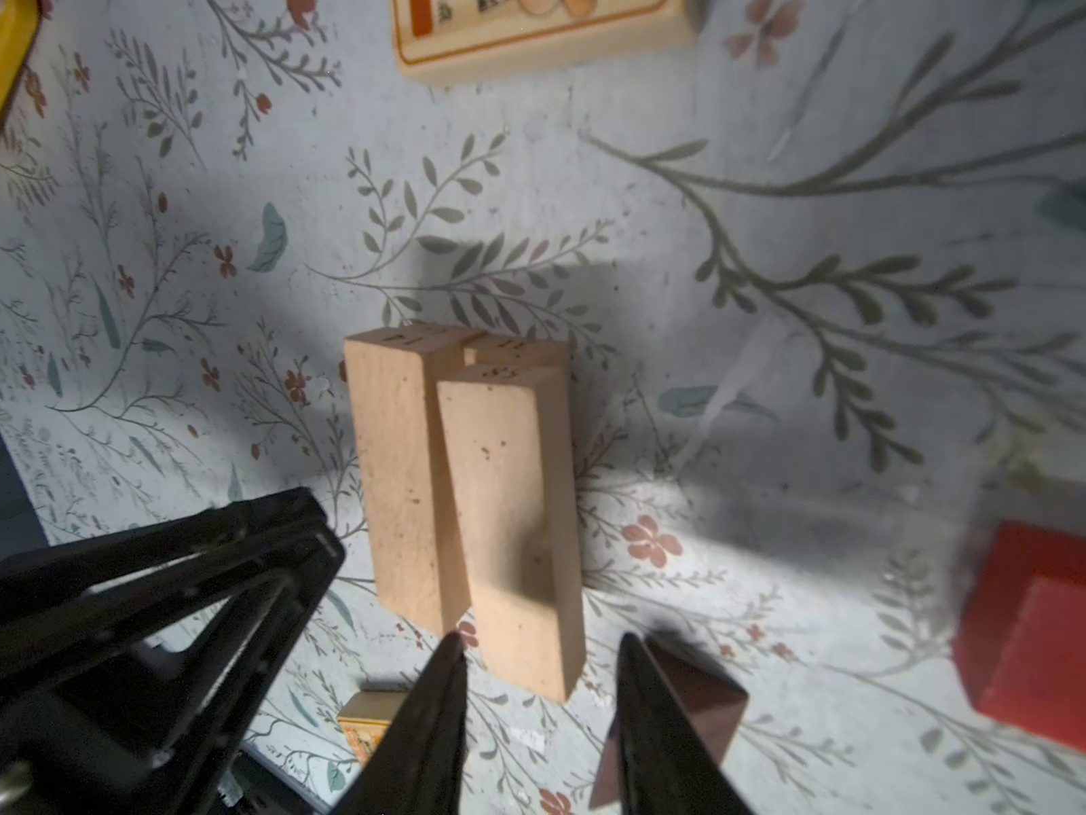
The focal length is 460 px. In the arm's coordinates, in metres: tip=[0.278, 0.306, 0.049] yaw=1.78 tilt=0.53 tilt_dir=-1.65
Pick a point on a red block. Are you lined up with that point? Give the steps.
Red block: pixel (1069, 657)
Spot straight below the gripper: (560, 622)
Offset right in the picture ~ 0.081 m
Offset up in the picture ~ 0.020 m, ignoring height (the point only appears below the landing spot because of the viewpoint)
Picture right, in the arm's axes = (cos(yaw), sin(yaw)) = (cos(1.78), sin(1.78)) = (-0.208, 0.978)
Picture up, in the arm's axes = (-sin(yaw), cos(yaw)) = (-0.978, -0.208)
Move = offset right * picture right + offset up * picture up = 0.081 * (-0.208, 0.978) + 0.020 * (-0.978, -0.208) = (-0.036, 0.075) m
New position = tip + move = (0.278, 0.306) + (-0.036, 0.075) = (0.242, 0.381) m
Distance to move = sqrt((-0.036)**2 + 0.075**2) = 0.083 m
Lined up (within 0.02 m)? 0.083 >= 0.02, so no
